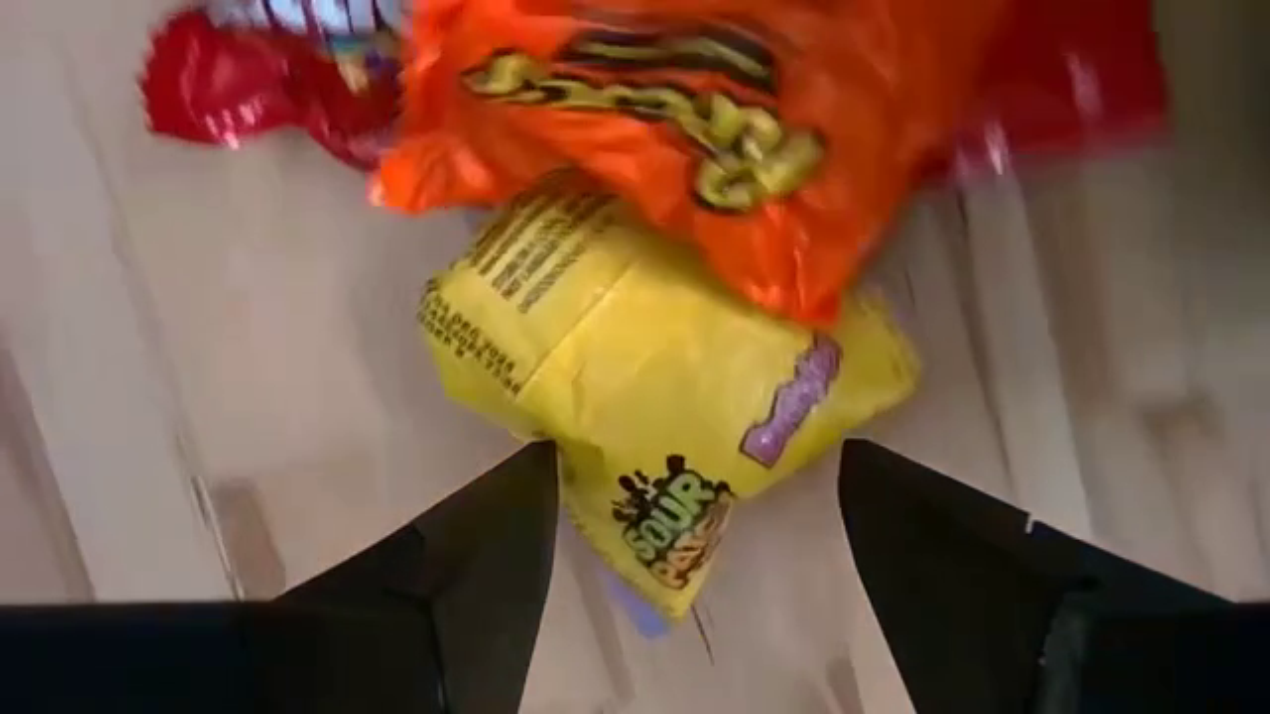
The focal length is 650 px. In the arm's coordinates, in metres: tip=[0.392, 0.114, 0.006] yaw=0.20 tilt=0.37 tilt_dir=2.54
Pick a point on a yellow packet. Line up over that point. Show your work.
Yellow packet: pixel (675, 377)
Spot straight below the gripper: (709, 466)
Error right in the image ≈ -0.003 m
Error up in the image ≈ 0.017 m
Image right, in the arm's axes = (cos(yaw), sin(yaw)) = (cos(0.20), sin(0.20)) = (0.980, 0.199)
Image up, in the arm's axes = (-sin(yaw), cos(yaw)) = (-0.199, 0.980)
Move = error right × image right + error up × image up = -0.003 × (0.980, 0.199) + 0.017 × (-0.199, 0.980) = (-0.006, 0.016) m
Target = tip + move = (0.392, 0.114) + (-0.006, 0.016) = (0.386, 0.130) m
Distance to move = √((-0.006)² + 0.016²) = 0.017 m
Lined up to begin with (within 0.02 m)? 0.017 < 0.02, so yes
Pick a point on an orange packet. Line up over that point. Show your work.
Orange packet: pixel (735, 100)
Spot straight below the gripper: (709, 466)
Error right in the image ≈ 0.006 m
Error up in the image ≈ 0.056 m
Image right, in the arm's axes = (cos(yaw), sin(yaw)) = (cos(0.20), sin(0.20)) = (0.980, 0.199)
Image up, in the arm's axes = (-sin(yaw), cos(yaw)) = (-0.199, 0.980)
Move = error right × image right + error up × image up = 0.006 × (0.980, 0.199) + 0.056 × (-0.199, 0.980) = (-0.005, 0.056) m
Target = tip + move = (0.392, 0.114) + (-0.005, 0.056) = (0.387, 0.170) m
Distance to move = √((-0.005)² + 0.056²) = 0.056 m
Lined up to begin with (within 0.02 m)? 0.056 ≥ 0.02, so no
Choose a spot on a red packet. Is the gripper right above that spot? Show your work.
Red packet: pixel (258, 80)
Spot straight below the gripper: (709, 466)
Error right in the image ≈ -0.083 m
Error up in the image ≈ 0.069 m
Image right, in the arm's axes = (cos(yaw), sin(yaw)) = (cos(0.20), sin(0.20)) = (0.980, 0.199)
Image up, in the arm's axes = (-sin(yaw), cos(yaw)) = (-0.199, 0.980)
Move = error right × image right + error up × image up = -0.083 × (0.980, 0.199) + 0.069 × (-0.199, 0.980) = (-0.095, 0.051) m
Target = tip + move = (0.392, 0.114) + (-0.095, 0.051) = (0.297, 0.165) m
Distance to move = √((-0.095)² + 0.051²) = 0.108 m
Lined up (within 0.02 m)? 0.108 ≥ 0.02, so no
